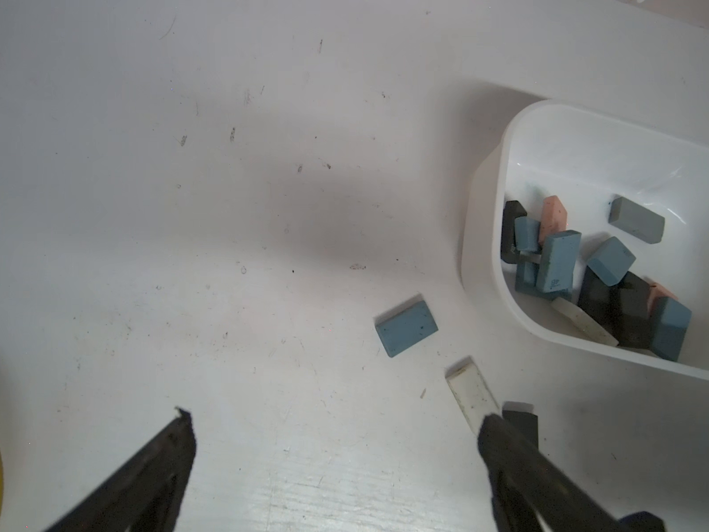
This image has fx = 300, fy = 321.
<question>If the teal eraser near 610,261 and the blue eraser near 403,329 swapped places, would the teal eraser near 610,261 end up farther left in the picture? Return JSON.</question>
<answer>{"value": "yes"}</answer>
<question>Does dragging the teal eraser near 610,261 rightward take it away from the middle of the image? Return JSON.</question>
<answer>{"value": "yes"}</answer>
